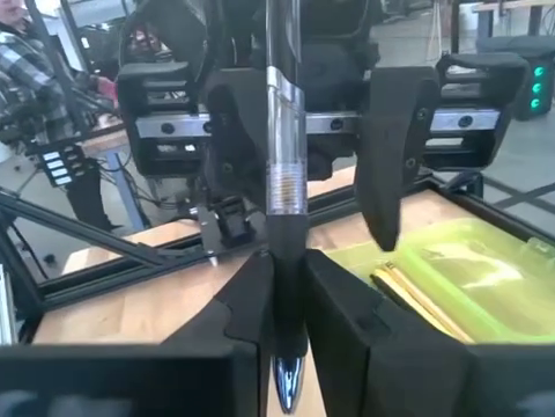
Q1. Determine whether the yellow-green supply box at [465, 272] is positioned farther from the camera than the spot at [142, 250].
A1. No.

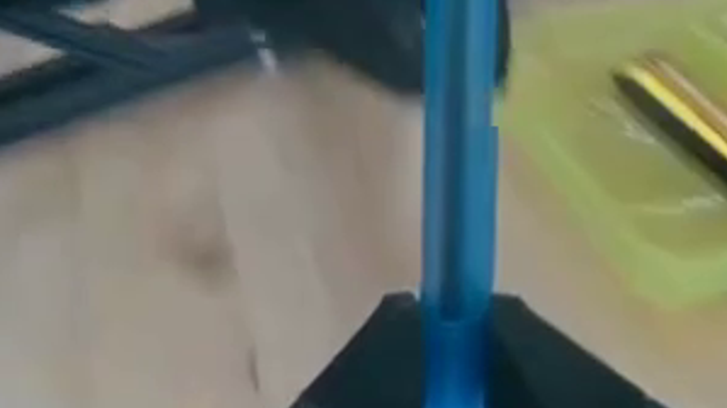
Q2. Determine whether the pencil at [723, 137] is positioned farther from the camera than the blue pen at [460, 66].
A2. Yes.

